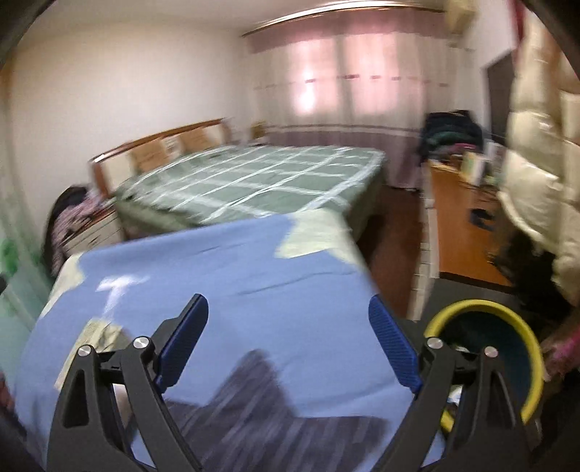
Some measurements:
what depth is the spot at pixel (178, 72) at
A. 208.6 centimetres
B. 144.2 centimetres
A
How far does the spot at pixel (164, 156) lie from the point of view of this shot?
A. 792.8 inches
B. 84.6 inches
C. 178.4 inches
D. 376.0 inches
B
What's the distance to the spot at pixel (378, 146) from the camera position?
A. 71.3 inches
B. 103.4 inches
B
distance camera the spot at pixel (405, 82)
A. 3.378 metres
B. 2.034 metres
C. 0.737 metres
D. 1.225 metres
B
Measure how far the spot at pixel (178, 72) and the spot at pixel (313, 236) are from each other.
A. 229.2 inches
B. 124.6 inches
B
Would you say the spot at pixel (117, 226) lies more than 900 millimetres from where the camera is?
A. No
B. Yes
B
